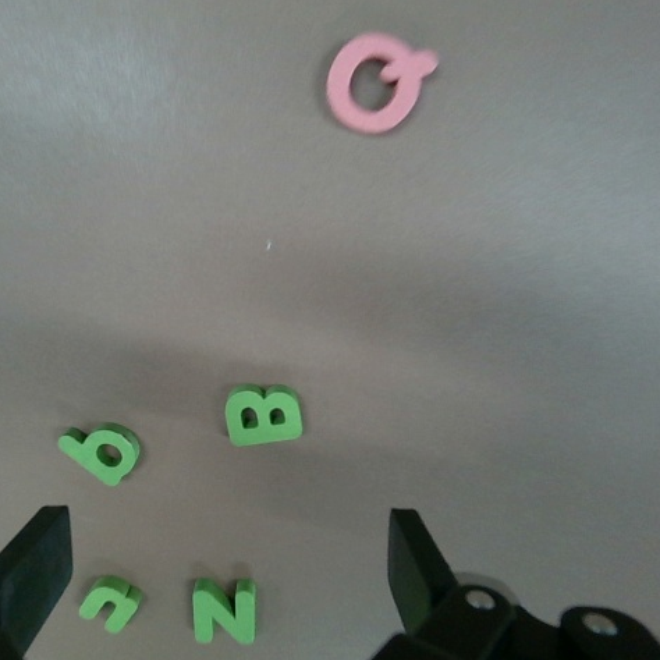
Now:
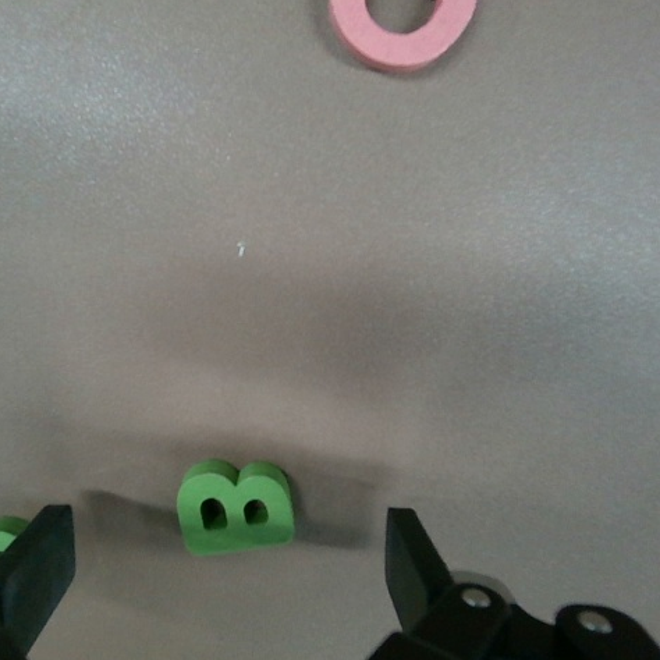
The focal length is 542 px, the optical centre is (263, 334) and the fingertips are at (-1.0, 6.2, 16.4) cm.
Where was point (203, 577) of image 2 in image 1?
[241, 459]
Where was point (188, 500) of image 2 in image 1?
[233, 409]
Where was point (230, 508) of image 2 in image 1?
[260, 414]
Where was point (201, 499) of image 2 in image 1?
[241, 408]
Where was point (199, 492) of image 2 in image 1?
[240, 403]
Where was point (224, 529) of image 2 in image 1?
[256, 428]
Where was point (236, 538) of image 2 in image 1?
[264, 433]
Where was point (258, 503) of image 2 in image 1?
[279, 410]
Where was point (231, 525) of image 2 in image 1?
[261, 425]
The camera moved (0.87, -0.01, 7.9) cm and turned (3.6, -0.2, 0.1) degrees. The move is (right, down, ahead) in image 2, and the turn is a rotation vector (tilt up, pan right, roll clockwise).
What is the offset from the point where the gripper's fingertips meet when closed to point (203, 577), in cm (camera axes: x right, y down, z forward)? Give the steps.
In image 1: (241, 459)
Lens distortion: small
Corrected for the turn = (241, 459) rotated by (-3.6, 0.2, -0.1) degrees = (243, 495)
Parallax in y = 495 - 577 = -82 px
Pixels from centre = 495 - 334 = 161 px
Depth = (focal length * move down - pixels from centre * move ahead) / parallax = (542 * (-0.01) - 161 * 7.9) / (-82) = (-5.42 - 1271.9) / (-82) = -1277.32 / (-82) = 15.6 cm
Right of the camera = (x - centre x) * depth / focal length = (203 - 263) * 15.6 / 542 = -1.7 cm
Down from the camera = (y - centre y) * depth / focal length = (577 - 334) * 15.6 / 542 = 7.0 cm
Offset = (right, down, depth) - fingertips = (-1.7, 7.0, 15.6) - (-1.0, 6.2, 16.4) = (-0.7, 0.8, -0.8) cm
Between the fingers? yes
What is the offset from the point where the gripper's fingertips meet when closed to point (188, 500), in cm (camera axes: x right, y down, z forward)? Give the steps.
In image 1: (233, 409)
Lens distortion: small
Corrected for the turn = (233, 409) rotated by (-3.6, 0.2, -0.1) degrees = (235, 444)
Parallax in y = 444 - 500 = -56 px
Pixels from centre = 444 - 334 = 110 px
Depth = (focal length * move down - pixels from centre * move ahead) / parallax = (542 * (-0.01) - 110 * 7.9) / (-56) = (-5.42 - 869) / (-56) = -874.42 / (-56) = 15.6 cm
Right of the camera = (x - centre x) * depth / focal length = (188 - 263) * 15.6 / 542 = -2.2 cm
Down from the camera = (y - centre y) * depth / focal length = (500 - 334) * 15.6 / 542 = 4.8 cm
Offset = (right, down, depth) - fingertips = (-2.2, 4.8, 15.6) - (-1.0, 6.2, 16.4) = (-1.2, -1.4, -0.8) cm
Between the fingers? maybe
